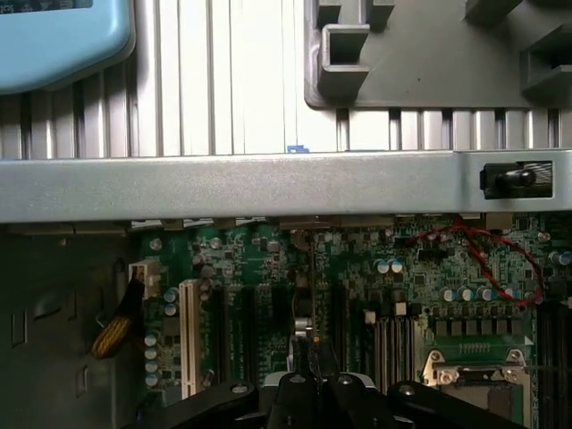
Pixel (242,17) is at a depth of 26 cm.
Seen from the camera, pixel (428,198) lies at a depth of 9 cm.
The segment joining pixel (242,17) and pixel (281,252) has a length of 18 cm.
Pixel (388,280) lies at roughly 24 cm from the camera.
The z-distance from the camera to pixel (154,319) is 24 cm.
